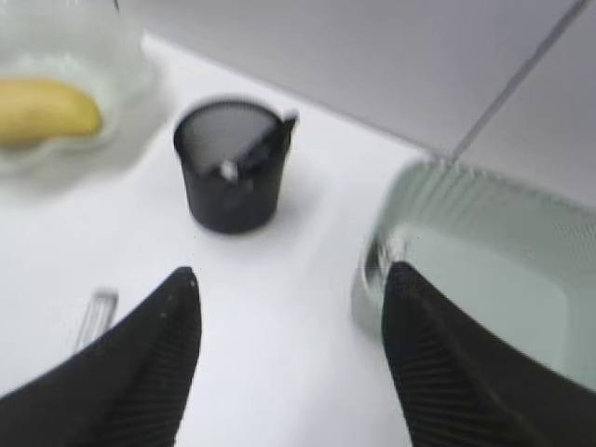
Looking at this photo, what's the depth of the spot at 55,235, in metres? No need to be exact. 0.36 m
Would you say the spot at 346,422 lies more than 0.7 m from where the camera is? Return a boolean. false
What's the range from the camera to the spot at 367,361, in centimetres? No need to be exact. 35 cm
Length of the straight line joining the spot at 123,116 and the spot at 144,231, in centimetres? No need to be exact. 12 cm
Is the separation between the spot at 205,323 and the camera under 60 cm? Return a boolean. true
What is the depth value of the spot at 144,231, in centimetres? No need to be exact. 37 cm
